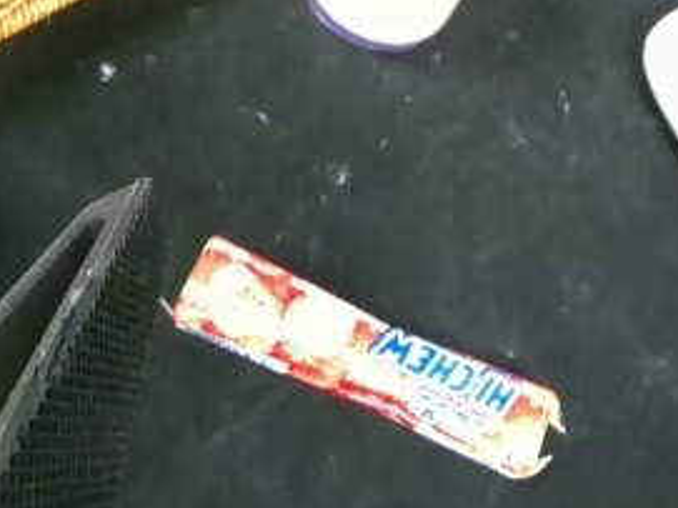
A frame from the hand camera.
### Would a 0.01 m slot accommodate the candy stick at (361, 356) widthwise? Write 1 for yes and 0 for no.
0

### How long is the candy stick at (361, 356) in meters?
0.124

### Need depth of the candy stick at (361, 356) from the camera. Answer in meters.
0.254

